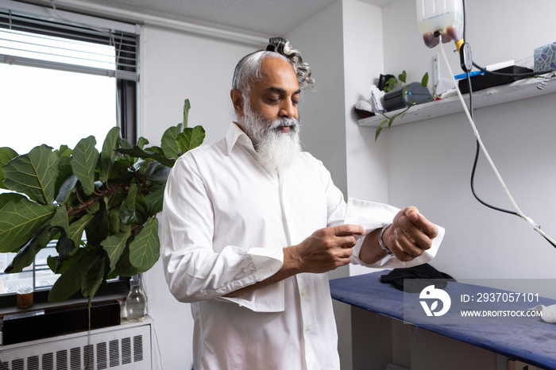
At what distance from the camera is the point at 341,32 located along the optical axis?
2.44 m

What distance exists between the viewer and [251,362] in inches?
39.6

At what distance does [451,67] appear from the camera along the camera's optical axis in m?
2.15

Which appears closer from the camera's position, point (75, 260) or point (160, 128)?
point (75, 260)

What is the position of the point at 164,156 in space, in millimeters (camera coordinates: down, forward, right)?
(-132, 1739, -531)

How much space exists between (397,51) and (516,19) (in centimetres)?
75

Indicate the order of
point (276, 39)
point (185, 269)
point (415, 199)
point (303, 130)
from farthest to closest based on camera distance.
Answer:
1. point (303, 130)
2. point (415, 199)
3. point (276, 39)
4. point (185, 269)

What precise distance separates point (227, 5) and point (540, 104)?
1944mm

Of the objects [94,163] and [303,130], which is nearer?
[94,163]

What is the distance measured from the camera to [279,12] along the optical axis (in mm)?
2656

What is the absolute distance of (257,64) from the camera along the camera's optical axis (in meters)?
1.18

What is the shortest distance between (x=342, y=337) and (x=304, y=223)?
164 centimetres

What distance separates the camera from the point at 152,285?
2.48m

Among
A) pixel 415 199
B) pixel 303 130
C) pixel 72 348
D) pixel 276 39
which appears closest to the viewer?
pixel 276 39

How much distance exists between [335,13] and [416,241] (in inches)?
80.6

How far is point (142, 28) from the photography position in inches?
101

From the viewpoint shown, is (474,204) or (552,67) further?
(474,204)

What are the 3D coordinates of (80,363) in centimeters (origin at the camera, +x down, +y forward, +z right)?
(97, 202, -108)

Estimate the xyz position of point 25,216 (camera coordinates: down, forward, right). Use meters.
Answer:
(0.11, 1.35, -0.92)

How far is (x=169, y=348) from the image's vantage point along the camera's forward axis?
2508mm

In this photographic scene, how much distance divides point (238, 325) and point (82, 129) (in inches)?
80.3

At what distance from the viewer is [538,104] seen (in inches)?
70.0

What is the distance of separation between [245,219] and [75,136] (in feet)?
6.33
